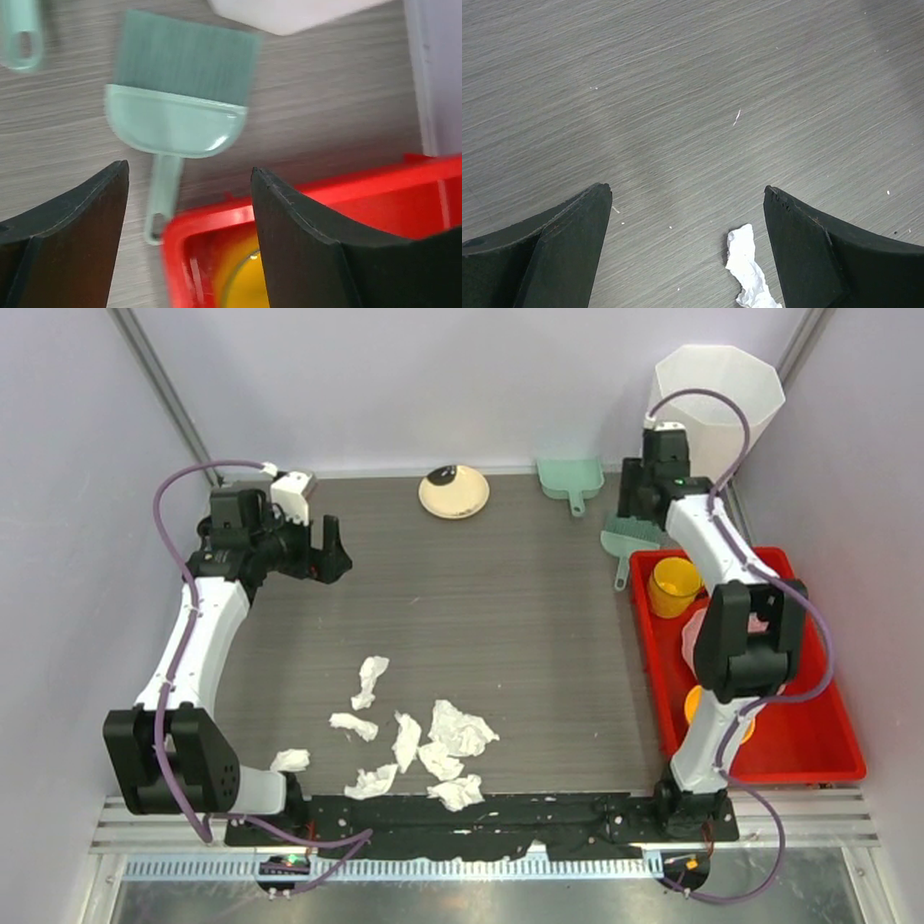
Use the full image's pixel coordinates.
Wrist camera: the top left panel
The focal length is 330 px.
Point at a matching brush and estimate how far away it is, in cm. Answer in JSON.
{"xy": [181, 92], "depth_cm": 29.0}
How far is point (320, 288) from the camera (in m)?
0.068
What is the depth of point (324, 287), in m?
0.066
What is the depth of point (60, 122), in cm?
28.0
